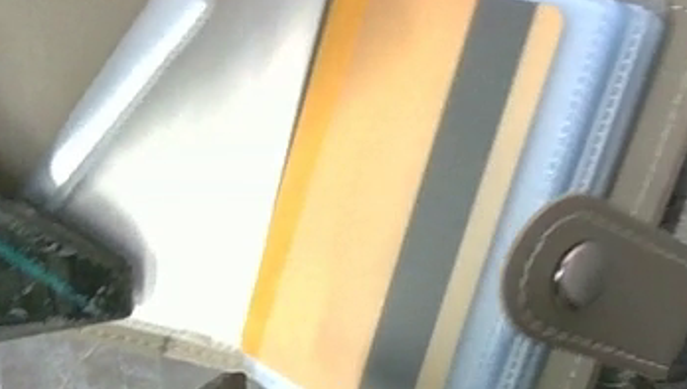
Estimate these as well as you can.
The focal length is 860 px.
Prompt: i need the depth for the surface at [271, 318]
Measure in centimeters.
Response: Approximately 18.3 cm.

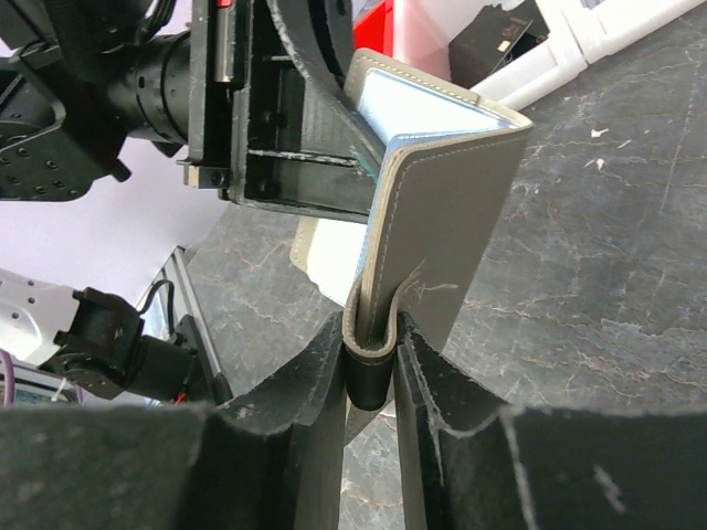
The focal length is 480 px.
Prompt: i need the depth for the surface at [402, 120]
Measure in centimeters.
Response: Approximately 18.5 cm.

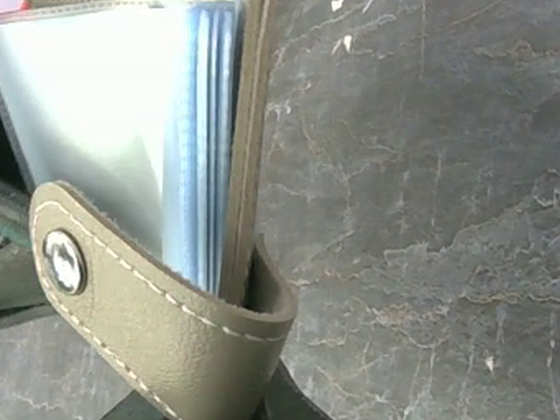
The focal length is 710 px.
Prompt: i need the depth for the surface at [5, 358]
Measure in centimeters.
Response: Approximately 58.5 cm.

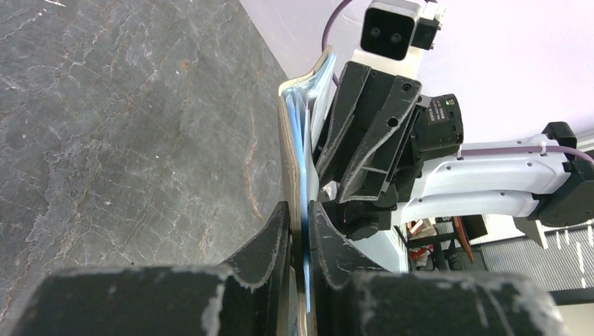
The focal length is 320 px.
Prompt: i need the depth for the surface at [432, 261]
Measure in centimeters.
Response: Approximately 363.6 cm.

